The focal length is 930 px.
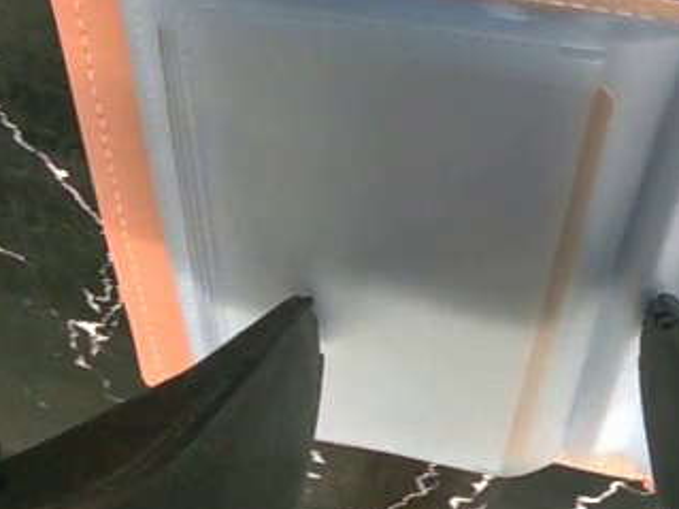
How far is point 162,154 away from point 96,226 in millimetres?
30

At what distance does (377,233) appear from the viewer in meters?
0.15

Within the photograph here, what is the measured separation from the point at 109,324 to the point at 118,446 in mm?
106

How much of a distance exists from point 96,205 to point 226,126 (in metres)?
0.04

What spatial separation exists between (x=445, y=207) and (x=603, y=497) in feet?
0.29

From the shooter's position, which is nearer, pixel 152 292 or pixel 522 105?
pixel 522 105

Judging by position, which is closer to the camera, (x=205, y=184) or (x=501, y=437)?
(x=205, y=184)

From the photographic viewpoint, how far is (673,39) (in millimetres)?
112

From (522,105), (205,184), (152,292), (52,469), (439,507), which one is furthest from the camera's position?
(439,507)

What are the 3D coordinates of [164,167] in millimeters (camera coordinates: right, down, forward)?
(-27, -14, 151)

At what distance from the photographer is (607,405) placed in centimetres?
16.6

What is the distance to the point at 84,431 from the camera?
0.10m

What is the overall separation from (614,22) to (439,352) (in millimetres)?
70

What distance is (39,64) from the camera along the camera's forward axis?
0.15m

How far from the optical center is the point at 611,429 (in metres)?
0.17

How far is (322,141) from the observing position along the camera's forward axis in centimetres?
13.7

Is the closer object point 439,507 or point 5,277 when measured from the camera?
point 5,277

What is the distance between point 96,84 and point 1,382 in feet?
0.33

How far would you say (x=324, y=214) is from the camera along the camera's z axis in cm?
14.6

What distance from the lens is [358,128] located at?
5.24 inches

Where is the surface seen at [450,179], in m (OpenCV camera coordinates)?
(0.017, -0.011, 0.135)

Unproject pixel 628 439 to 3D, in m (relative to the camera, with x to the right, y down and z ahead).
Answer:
(0.055, 0.035, 0.172)

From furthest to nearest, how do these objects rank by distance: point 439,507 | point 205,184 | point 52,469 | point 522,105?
1. point 439,507
2. point 205,184
3. point 522,105
4. point 52,469
